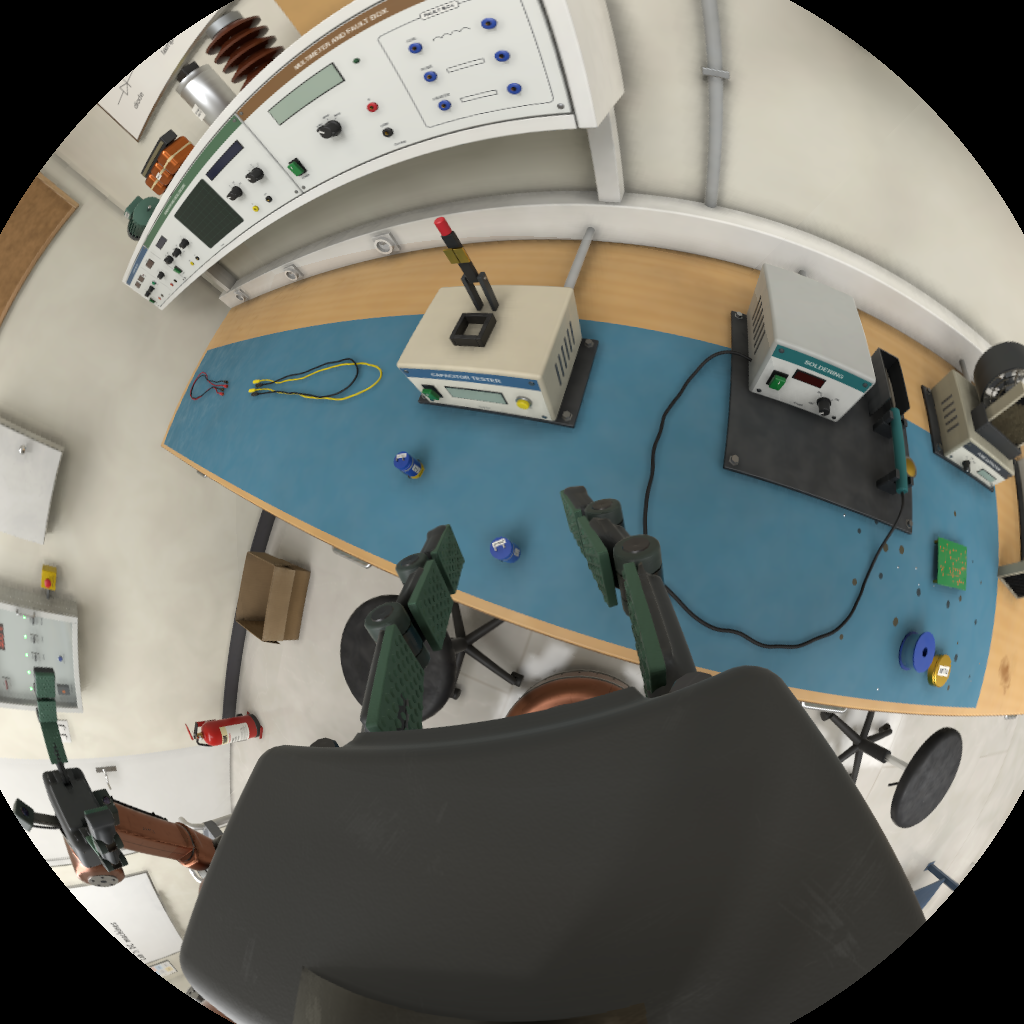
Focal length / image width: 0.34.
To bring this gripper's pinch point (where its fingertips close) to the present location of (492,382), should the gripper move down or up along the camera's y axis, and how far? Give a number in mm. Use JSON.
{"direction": "up", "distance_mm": 165}

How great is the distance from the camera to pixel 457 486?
1.526 feet

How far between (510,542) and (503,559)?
2.1cm

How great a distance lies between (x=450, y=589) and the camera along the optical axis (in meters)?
0.163

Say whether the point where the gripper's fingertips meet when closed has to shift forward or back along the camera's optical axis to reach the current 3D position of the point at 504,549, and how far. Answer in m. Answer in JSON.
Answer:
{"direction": "forward", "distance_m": 0.213}

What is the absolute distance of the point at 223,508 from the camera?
139.2 centimetres

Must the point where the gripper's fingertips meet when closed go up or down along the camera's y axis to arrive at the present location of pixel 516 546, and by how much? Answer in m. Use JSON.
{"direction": "down", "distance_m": 0.025}

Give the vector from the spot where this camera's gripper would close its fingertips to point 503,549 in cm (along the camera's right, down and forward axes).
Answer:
(-0.9, 2.6, 21.4)

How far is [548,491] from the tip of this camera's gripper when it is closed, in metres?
0.267

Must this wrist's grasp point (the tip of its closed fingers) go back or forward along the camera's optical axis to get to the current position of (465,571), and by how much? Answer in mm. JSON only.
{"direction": "forward", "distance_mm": 263}

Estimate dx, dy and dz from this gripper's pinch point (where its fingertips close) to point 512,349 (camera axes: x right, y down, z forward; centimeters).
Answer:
(0.1, -19.7, 19.5)

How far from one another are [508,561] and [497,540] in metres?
0.034

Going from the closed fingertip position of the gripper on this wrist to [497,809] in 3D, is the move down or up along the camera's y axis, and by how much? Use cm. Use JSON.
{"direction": "down", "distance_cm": 1.9}

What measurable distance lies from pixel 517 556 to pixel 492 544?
39mm

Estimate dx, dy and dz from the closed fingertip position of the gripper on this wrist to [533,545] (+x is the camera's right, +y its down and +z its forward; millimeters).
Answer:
(26, 25, 248)

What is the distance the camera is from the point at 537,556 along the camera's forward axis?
0.414 meters

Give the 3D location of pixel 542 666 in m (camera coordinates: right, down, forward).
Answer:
(0.109, 0.554, 1.173)

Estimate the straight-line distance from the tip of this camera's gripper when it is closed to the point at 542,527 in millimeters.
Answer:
254

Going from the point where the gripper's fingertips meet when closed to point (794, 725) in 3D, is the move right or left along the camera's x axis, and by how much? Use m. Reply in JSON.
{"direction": "right", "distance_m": 0.034}

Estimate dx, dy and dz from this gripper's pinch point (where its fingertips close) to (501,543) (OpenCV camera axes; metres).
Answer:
(-0.011, 0.019, 0.215)
